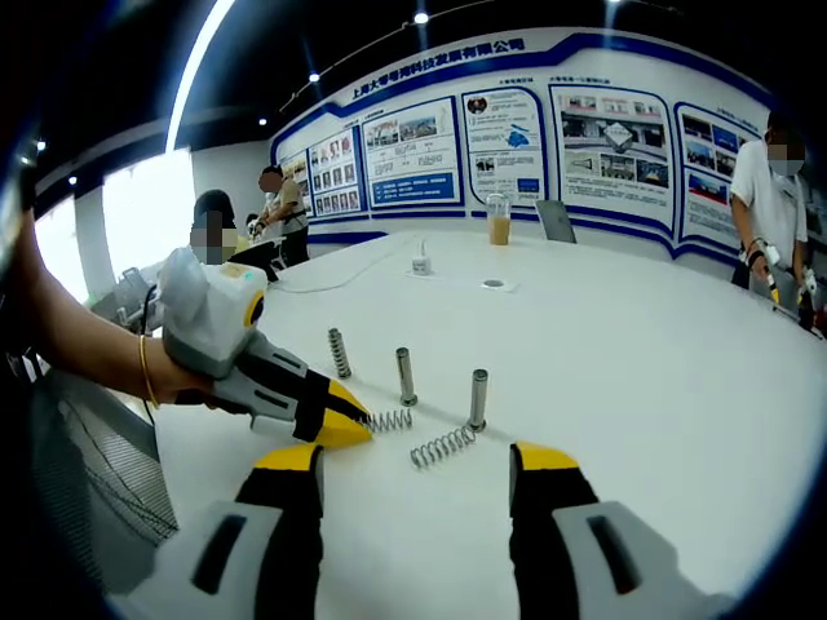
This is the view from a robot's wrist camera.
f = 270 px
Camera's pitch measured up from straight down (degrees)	66
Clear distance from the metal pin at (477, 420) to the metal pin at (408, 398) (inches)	2.2
